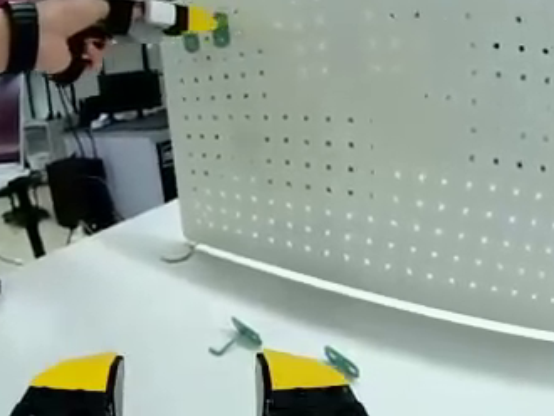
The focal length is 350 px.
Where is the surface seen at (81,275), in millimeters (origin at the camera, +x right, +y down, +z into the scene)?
(-280, 104, 455)

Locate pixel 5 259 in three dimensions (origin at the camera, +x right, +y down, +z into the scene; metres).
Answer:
(-1.859, 0.397, 1.935)

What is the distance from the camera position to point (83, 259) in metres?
0.502

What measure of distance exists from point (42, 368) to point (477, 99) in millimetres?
493

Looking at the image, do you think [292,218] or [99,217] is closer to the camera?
[292,218]

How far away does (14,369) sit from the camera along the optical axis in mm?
263

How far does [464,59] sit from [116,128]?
2621 mm

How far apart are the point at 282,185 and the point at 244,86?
126 mm

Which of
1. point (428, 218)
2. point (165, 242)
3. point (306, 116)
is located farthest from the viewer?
point (165, 242)

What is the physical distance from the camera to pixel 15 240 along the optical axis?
7.270ft

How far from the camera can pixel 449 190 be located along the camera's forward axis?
324 mm

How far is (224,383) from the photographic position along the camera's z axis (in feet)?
0.958

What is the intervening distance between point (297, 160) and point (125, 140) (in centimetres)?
218.3

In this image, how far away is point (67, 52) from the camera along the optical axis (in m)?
0.230

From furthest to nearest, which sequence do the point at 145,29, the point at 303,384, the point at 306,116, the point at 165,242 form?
the point at 165,242 → the point at 306,116 → the point at 145,29 → the point at 303,384

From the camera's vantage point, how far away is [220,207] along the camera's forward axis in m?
0.489

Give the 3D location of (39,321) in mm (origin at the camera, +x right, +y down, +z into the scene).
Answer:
(-278, 145, 345)

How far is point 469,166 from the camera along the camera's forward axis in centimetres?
30.5

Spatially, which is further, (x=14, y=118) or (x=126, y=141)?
(x=126, y=141)

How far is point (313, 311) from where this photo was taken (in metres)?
0.396

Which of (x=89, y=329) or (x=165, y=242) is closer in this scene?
(x=89, y=329)

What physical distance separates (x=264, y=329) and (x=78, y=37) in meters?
0.339

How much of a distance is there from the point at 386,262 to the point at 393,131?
142 millimetres
